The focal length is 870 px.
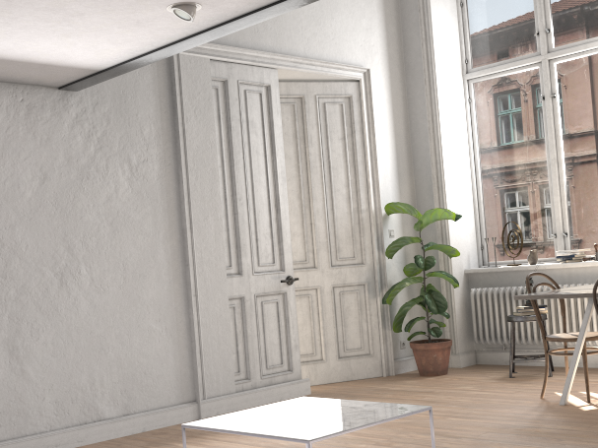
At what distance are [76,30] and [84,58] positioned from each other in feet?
2.03

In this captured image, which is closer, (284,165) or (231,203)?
(231,203)

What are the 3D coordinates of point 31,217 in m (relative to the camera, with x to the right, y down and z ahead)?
(-1.79, -0.05, 5.74)

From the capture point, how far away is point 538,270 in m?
8.21

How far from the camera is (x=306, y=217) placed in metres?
8.08

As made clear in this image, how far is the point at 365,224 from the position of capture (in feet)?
27.2

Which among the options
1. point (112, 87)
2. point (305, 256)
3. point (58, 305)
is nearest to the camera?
point (58, 305)

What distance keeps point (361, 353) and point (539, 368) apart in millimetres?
1614

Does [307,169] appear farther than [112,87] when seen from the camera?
Yes

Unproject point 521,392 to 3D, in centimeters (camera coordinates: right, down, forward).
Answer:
(171, 130, 678)

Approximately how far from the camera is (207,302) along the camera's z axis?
6767 mm

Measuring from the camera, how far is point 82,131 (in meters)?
6.09

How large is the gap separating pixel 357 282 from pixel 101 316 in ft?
9.45

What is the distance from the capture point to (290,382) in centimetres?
731

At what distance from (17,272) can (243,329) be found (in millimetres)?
2070

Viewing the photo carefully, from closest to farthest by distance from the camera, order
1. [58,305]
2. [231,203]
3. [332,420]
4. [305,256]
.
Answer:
1. [332,420]
2. [58,305]
3. [231,203]
4. [305,256]

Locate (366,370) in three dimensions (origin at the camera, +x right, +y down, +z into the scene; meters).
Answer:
(0.63, 1.37, 8.17)

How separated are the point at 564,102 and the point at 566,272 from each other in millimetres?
1580

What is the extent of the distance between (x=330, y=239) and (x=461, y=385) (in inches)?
70.8

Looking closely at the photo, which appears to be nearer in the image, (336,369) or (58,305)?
(58,305)

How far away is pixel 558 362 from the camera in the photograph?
26.5ft

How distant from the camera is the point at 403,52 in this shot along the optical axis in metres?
8.89

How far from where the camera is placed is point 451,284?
8.14 metres
